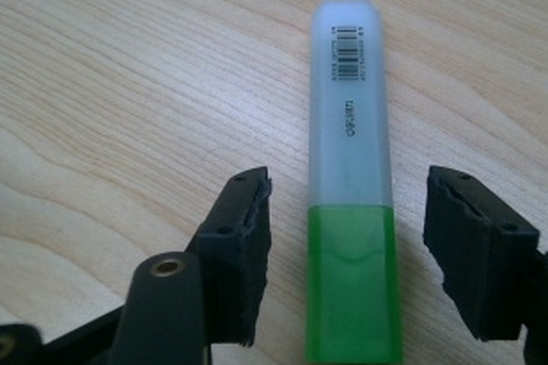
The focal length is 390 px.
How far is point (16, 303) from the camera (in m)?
0.11
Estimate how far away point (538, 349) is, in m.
0.07
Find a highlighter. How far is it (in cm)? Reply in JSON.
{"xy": [350, 186], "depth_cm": 10.8}
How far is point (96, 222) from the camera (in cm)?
12.2
